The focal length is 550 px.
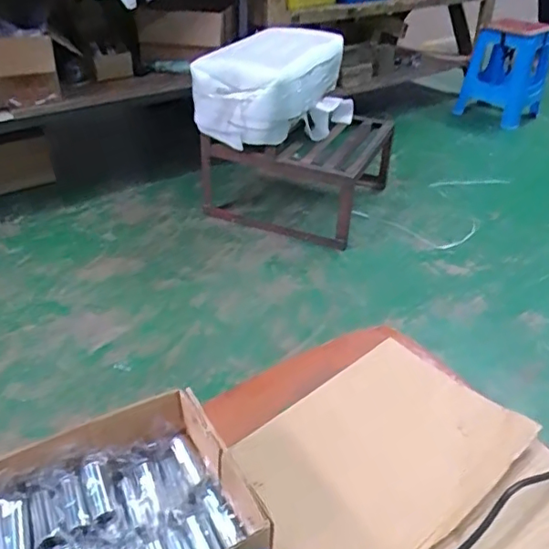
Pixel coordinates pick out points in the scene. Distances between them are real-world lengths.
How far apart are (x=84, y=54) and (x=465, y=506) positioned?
91.90 inches

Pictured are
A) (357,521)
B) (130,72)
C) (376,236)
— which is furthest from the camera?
(130,72)

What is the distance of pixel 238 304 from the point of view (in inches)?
61.17

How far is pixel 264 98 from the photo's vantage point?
1600 millimetres

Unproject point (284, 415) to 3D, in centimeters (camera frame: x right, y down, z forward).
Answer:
(0.9, 13.9, 54.7)

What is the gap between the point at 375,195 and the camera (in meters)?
2.140

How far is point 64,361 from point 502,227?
1529 mm

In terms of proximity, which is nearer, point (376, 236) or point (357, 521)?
point (357, 521)

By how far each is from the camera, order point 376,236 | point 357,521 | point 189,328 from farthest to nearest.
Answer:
point 376,236, point 189,328, point 357,521

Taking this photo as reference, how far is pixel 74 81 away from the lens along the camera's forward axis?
2093 mm

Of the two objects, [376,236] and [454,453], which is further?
[376,236]

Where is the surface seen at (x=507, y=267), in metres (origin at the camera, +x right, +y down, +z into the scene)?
(0.741, -0.022, 1.760)

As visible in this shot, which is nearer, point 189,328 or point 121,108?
point 189,328

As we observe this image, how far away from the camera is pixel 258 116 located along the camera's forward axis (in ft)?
5.399

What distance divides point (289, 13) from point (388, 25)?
0.685m

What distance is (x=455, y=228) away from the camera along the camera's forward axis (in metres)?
1.938

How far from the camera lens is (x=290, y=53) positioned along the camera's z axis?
190.9cm

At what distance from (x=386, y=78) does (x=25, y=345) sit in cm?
215.2

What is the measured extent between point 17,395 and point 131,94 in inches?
47.42

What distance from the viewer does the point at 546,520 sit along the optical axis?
1.527 ft

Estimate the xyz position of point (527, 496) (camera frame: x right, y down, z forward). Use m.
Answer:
(0.219, 0.192, 0.480)

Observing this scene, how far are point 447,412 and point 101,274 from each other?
1257mm

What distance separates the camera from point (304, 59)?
167.0 cm
